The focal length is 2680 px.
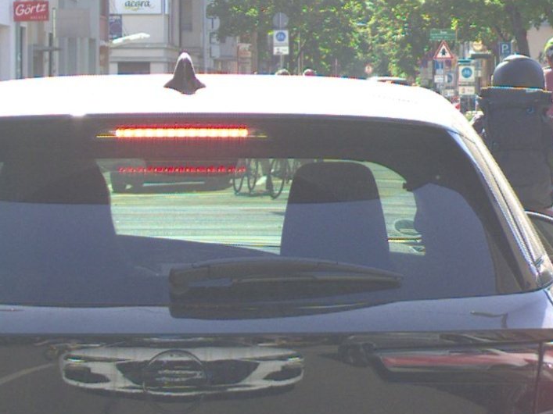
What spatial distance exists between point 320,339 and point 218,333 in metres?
0.18

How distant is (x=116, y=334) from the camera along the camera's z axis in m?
4.60

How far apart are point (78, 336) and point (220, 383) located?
28 cm

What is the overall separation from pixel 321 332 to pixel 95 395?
395 millimetres

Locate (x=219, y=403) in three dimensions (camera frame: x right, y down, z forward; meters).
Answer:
(-0.10, 0.33, 4.55)

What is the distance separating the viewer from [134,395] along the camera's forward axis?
4.51 m

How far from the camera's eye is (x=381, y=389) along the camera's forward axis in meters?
4.55

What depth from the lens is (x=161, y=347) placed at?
15.2ft

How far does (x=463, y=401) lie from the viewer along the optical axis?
4534 mm

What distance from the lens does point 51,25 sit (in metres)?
66.6

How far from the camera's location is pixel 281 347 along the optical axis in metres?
4.59

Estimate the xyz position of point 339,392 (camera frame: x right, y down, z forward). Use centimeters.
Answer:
(11, 31, 454)

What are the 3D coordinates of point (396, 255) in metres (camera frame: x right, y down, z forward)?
(0.22, 0.09, 4.81)

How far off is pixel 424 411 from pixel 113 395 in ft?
1.72

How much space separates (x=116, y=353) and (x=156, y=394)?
97mm

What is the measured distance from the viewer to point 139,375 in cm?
449

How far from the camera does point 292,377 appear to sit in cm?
448

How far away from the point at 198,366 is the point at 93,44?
7273 centimetres
